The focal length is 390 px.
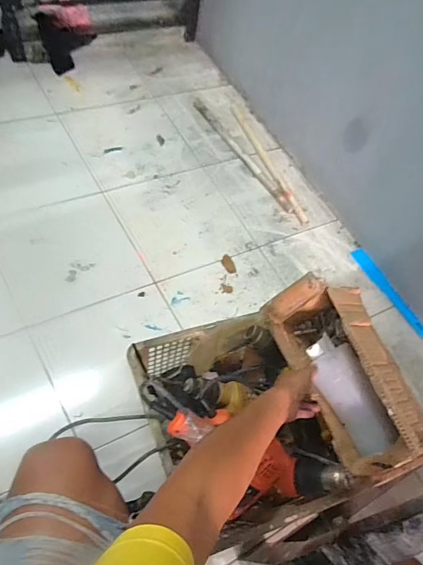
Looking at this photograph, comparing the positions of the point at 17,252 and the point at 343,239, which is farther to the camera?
the point at 343,239

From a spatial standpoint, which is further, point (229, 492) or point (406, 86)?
point (406, 86)

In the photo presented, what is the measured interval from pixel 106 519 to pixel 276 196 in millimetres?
933

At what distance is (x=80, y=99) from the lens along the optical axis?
1.217m

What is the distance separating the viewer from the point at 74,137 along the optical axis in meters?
1.128

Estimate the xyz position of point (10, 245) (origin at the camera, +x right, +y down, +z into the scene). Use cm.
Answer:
(-44.1, -6.4, 88.9)

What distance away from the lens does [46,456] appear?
455 mm

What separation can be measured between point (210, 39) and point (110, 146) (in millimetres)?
550

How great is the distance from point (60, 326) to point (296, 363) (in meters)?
0.479

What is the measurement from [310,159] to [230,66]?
1.405 ft

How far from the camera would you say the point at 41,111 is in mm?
1155

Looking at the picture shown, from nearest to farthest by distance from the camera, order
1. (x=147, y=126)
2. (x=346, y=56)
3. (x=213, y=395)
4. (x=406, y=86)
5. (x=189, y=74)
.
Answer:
(x=213, y=395), (x=406, y=86), (x=346, y=56), (x=147, y=126), (x=189, y=74)

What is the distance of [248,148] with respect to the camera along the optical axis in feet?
4.052

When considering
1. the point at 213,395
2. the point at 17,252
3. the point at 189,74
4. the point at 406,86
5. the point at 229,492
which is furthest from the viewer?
the point at 189,74

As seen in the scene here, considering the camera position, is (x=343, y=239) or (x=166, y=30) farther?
(x=166, y=30)

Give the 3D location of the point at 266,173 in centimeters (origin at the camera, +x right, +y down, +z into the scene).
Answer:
(15.0, -27.3, 118.8)

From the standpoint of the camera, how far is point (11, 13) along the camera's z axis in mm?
1169

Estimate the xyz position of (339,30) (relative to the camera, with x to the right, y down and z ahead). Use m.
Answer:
(0.300, -0.557, 1.096)

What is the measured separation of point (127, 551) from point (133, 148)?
42.03 inches

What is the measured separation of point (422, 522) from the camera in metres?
0.348

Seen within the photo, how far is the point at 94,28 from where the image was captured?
1.396 metres

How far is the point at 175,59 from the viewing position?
1.411m

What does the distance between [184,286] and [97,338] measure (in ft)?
0.776
